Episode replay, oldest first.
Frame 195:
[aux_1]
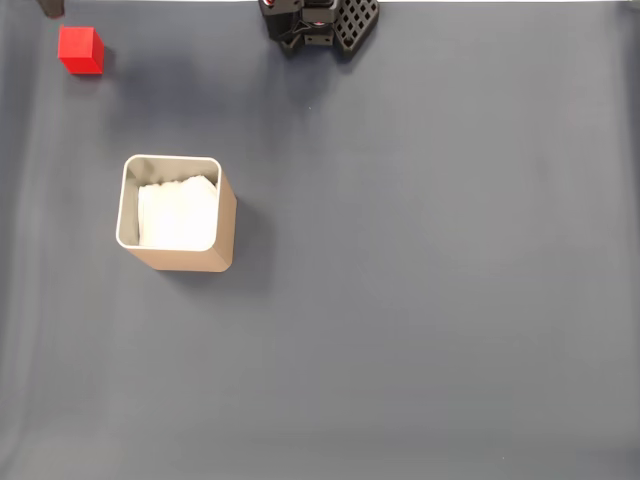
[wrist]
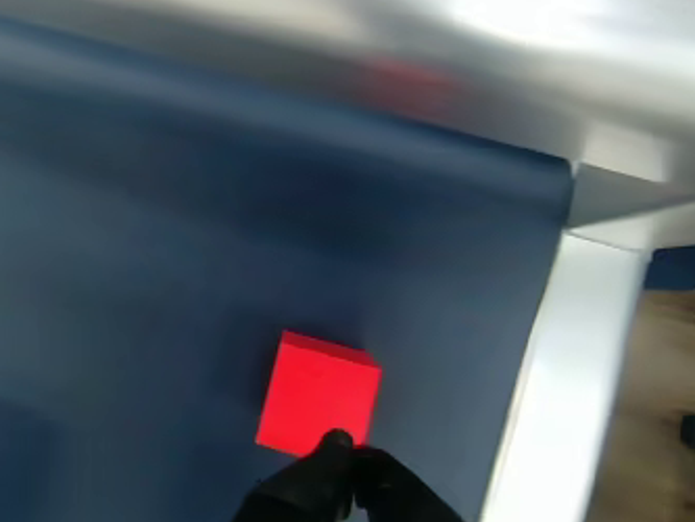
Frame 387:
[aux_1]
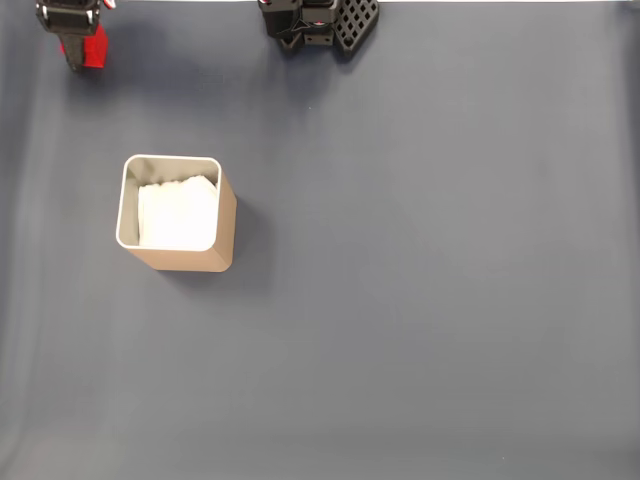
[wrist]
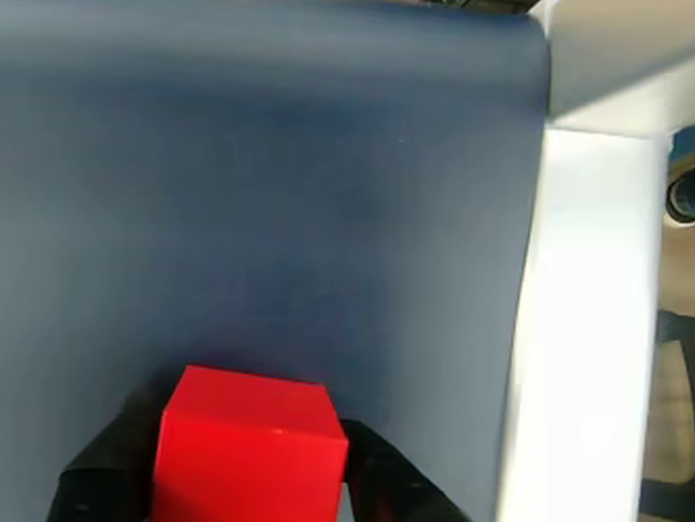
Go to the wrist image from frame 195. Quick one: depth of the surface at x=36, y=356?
About 20.0 cm

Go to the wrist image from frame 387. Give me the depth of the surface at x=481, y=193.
About 20.2 cm

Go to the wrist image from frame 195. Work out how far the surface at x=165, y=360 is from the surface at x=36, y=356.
About 2.9 cm

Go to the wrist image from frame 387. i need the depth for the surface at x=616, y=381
About 20.8 cm

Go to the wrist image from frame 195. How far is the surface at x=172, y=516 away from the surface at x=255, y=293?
About 5.4 cm

